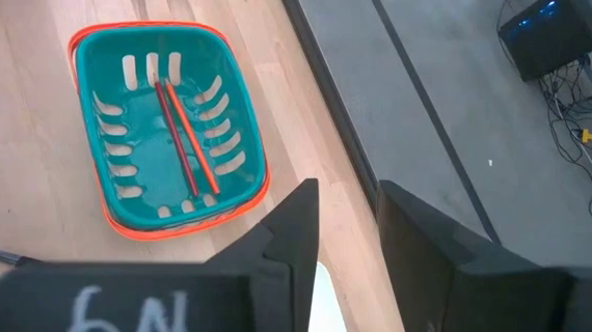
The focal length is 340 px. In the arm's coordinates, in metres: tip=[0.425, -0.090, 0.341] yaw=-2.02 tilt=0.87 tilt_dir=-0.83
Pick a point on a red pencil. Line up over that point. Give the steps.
Red pencil: at (157, 86)
Going straight down, the gripper lands at: (205, 270)
Error right in the image ≈ -0.094 m
Error up in the image ≈ 0.223 m
Image right, in the arm's axes = (cos(yaw), sin(yaw)) = (cos(-2.02), sin(-2.02)) = (-0.434, -0.901)
Image up, in the arm's axes = (-sin(yaw), cos(yaw)) = (0.901, -0.434)
Move = error right · image right + error up · image up = -0.094 · (-0.434, -0.901) + 0.223 · (0.901, -0.434) = (0.242, -0.012) m
Goal = tip + move = (0.425, -0.090) + (0.242, -0.012) = (0.667, -0.102) m
Length of the move = √(0.242² + (-0.012)²) = 0.242 m
Lined up already (within 0.02 m)? 0.242 ≥ 0.02, so no
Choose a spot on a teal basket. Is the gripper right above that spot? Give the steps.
Teal basket: at (134, 56)
Going straight down, the gripper lands at: (205, 270)
Error right in the image ≈ -0.121 m
Error up in the image ≈ 0.229 m
Image right, in the arm's axes = (cos(yaw), sin(yaw)) = (cos(-2.02), sin(-2.02)) = (-0.434, -0.901)
Image up, in the arm's axes = (-sin(yaw), cos(yaw)) = (0.901, -0.434)
Move = error right · image right + error up · image up = -0.121 · (-0.434, -0.901) + 0.229 · (0.901, -0.434) = (0.259, 0.010) m
Goal = tip + move = (0.425, -0.090) + (0.259, 0.010) = (0.684, -0.080) m
Length of the move = √(0.259² + 0.010²) = 0.259 m
Lined up (within 0.02 m)? 0.259 ≥ 0.02, so no
